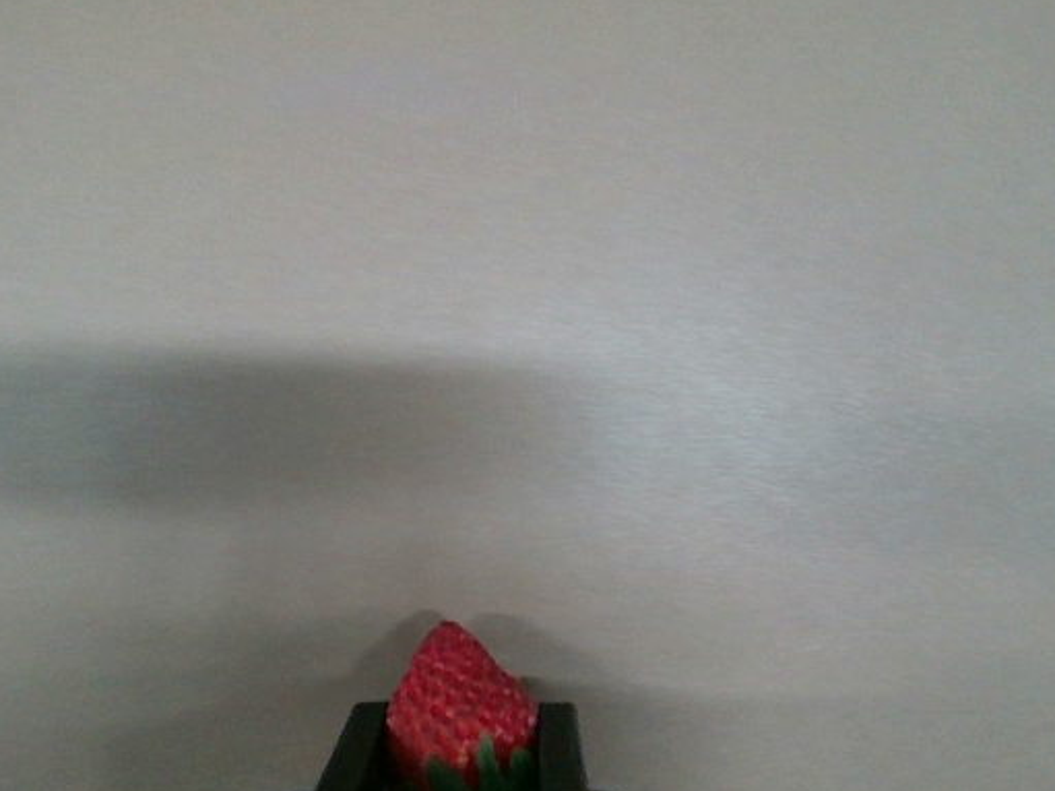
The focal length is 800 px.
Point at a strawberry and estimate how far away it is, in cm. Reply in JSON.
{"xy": [457, 734], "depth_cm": 14.1}
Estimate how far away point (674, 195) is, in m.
0.17
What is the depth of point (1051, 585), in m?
0.17
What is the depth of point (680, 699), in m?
0.17
